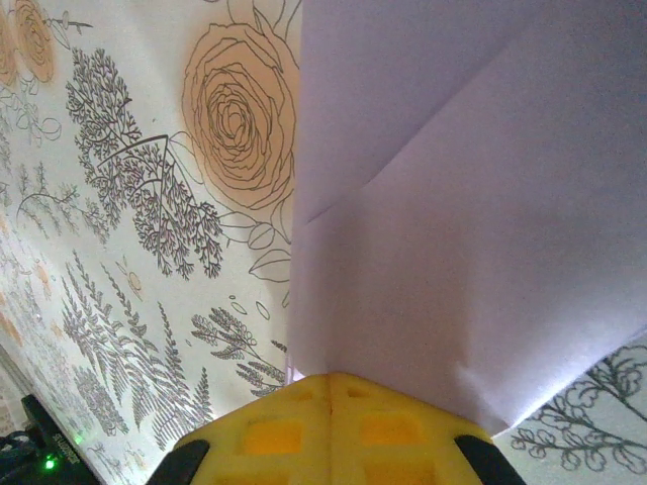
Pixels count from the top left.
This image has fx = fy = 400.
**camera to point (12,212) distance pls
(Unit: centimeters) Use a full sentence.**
In camera coordinates, point (12,212) has a depth of 22.8 centimeters.

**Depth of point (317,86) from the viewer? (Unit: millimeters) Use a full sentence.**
Relative to the camera, point (317,86) sits at a depth of 69 millimeters.

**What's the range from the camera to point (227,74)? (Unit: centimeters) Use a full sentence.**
The camera sees point (227,74) at a depth of 8.2 centimeters.

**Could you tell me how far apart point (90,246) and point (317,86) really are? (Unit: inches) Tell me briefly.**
Straight-line distance, point (90,246) to point (317,86): 5.5 inches.

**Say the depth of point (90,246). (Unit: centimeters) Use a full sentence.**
The z-distance from the camera to point (90,246) is 16.5 centimeters.

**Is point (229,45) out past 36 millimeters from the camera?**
yes

